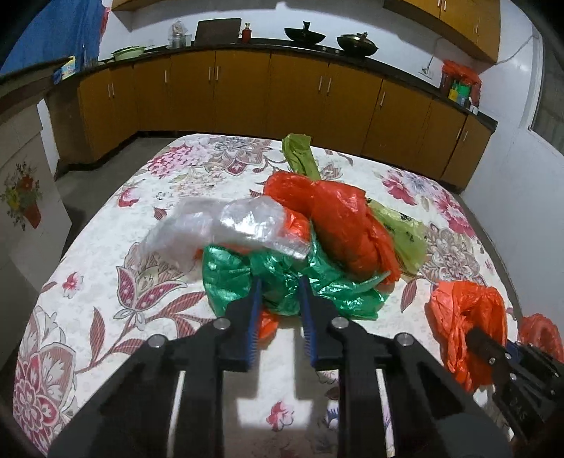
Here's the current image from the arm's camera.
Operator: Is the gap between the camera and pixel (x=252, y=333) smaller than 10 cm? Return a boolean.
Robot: True
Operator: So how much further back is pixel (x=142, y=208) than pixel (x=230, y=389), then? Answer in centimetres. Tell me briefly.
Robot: Pixel (x=142, y=208) sits 9.9 cm further back.
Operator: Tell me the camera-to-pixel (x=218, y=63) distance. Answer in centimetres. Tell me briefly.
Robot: 110.6 cm.
